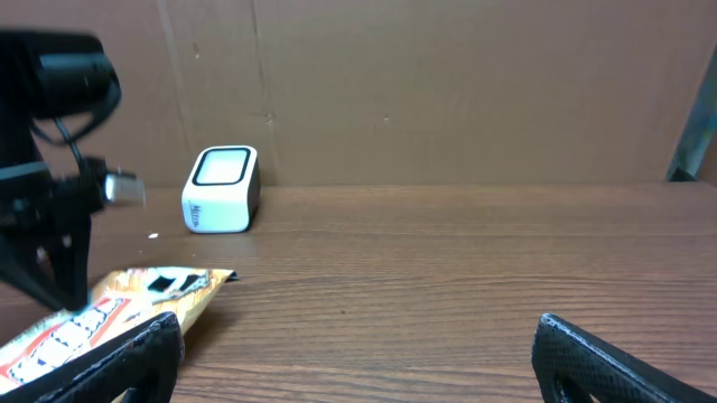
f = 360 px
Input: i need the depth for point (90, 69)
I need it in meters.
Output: 0.275 m.
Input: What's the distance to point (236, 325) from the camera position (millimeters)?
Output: 349 mm.
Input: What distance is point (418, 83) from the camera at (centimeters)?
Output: 57.2 cm.
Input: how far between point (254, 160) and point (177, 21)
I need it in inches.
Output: 9.7 in.
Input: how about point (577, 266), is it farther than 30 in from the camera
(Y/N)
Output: N.
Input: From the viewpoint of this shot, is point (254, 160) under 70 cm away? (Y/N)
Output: Y.
